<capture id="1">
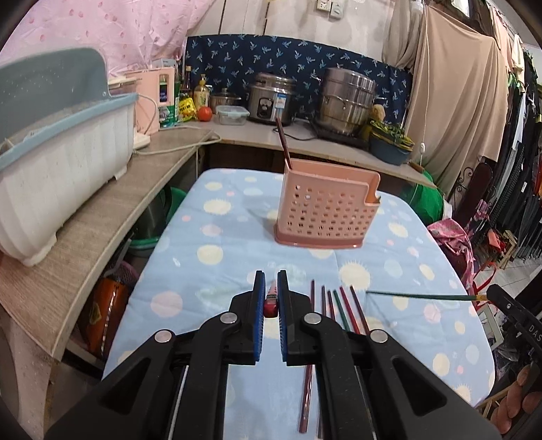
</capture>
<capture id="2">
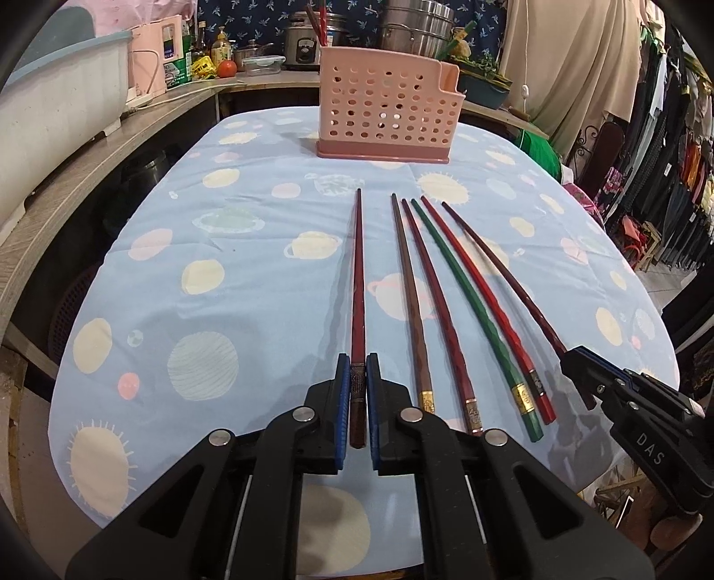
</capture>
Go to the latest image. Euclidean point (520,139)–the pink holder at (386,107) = 940 millimeters
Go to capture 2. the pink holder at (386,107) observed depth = 272 millimeters
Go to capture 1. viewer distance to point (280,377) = 207 millimeters
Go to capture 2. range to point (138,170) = 406 millimeters
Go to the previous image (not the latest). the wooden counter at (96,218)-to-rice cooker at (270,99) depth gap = 628 millimeters
